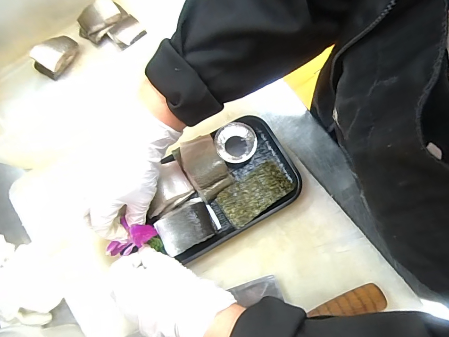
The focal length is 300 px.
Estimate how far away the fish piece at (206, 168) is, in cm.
38.9
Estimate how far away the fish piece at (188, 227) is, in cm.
36.6
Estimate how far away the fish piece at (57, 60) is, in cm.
47.6
